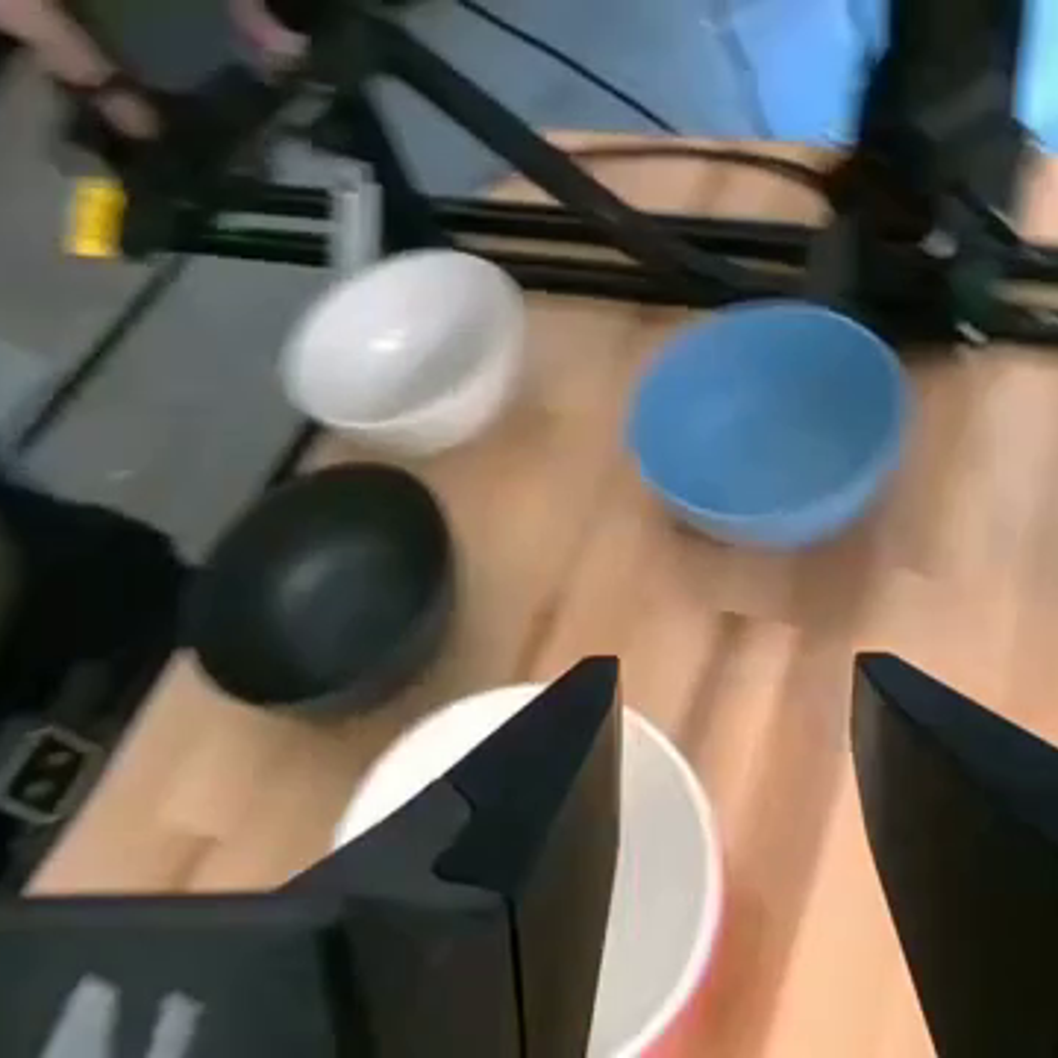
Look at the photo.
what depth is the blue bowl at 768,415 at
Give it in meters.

0.579 meters

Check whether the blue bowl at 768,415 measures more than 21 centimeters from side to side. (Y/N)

N

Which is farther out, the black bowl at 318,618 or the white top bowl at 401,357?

the white top bowl

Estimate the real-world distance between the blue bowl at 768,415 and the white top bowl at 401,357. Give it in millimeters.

260 millimeters

